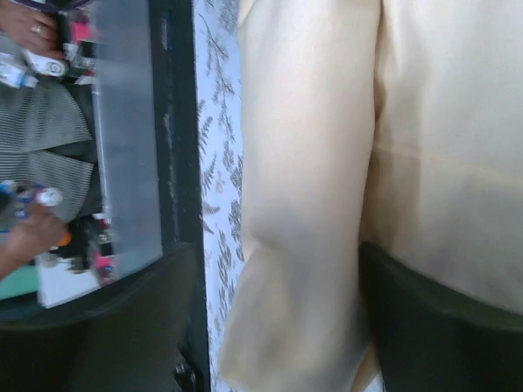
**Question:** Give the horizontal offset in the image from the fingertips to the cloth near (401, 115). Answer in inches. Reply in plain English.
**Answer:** Around 1.8 inches to the right.

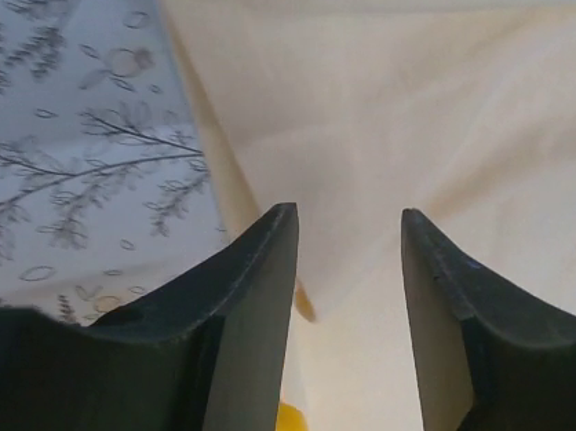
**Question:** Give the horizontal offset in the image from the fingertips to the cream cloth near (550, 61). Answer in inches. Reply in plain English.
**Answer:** Around 3.0 inches to the right.

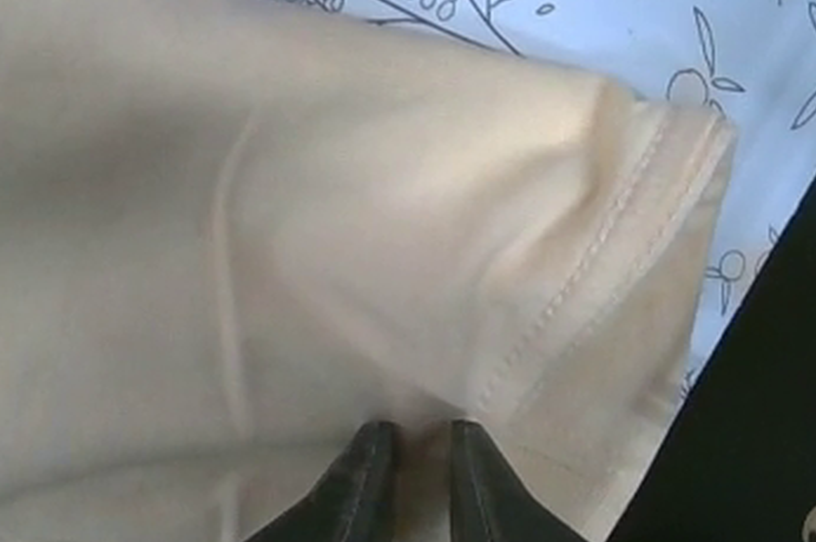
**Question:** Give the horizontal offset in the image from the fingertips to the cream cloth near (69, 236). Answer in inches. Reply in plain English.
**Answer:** Around 1.8 inches to the left.

